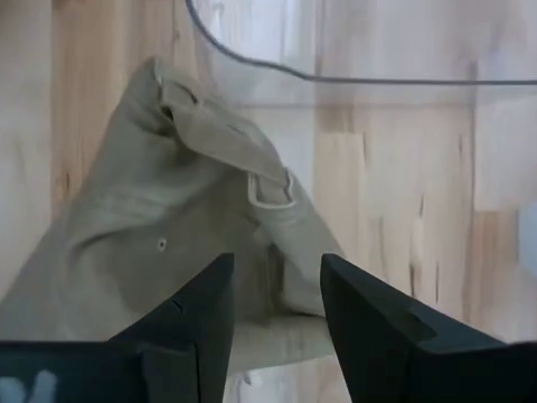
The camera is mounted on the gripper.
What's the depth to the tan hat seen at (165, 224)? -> 22.0 cm
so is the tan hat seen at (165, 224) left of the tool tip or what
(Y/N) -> Y
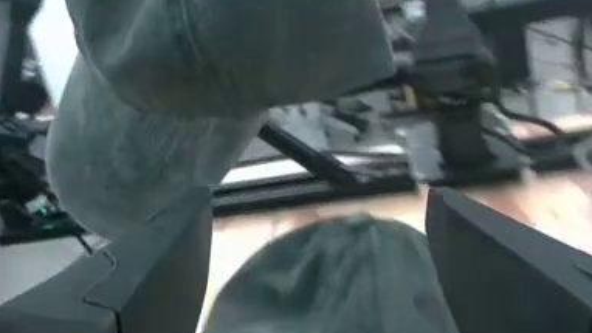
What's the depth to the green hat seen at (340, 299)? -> 26.2 cm
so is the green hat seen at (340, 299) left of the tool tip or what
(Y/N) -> N
